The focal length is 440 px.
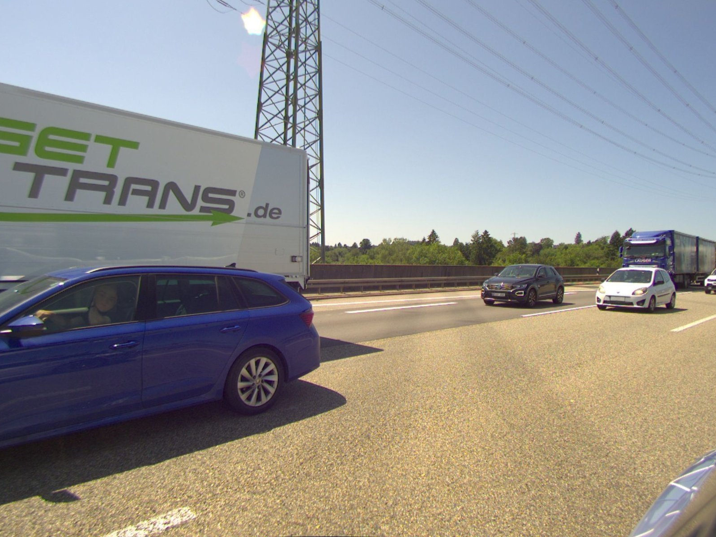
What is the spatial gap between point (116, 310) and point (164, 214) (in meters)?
3.36

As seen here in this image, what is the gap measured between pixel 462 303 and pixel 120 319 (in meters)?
14.8

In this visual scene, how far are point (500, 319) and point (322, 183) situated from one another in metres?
39.7

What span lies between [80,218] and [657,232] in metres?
34.1

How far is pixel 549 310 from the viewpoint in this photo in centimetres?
1476

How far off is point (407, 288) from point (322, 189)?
1109 inches

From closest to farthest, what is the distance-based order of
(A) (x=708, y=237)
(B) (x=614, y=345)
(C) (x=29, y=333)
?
(C) (x=29, y=333)
(B) (x=614, y=345)
(A) (x=708, y=237)

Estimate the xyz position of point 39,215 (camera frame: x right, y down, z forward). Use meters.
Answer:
(-4.17, -0.67, 5.54)

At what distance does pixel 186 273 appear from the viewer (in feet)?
13.5

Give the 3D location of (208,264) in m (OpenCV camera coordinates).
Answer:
(-1.70, -0.04, 4.93)

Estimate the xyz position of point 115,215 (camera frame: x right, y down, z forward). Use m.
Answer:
(-3.51, -0.73, 6.18)

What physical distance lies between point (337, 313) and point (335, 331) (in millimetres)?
3216

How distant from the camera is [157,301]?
3791 millimetres

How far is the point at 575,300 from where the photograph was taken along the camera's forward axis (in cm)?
1922

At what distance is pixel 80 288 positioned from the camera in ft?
11.3

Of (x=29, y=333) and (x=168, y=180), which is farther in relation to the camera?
(x=168, y=180)

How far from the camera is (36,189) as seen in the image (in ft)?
18.1

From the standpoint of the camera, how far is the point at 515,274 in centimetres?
1716

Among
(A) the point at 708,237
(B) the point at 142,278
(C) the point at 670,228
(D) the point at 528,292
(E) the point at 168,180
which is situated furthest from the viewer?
(A) the point at 708,237

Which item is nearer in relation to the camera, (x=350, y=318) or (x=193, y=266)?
(x=193, y=266)

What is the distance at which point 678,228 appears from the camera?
31343mm

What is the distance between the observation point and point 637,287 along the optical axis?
599 inches
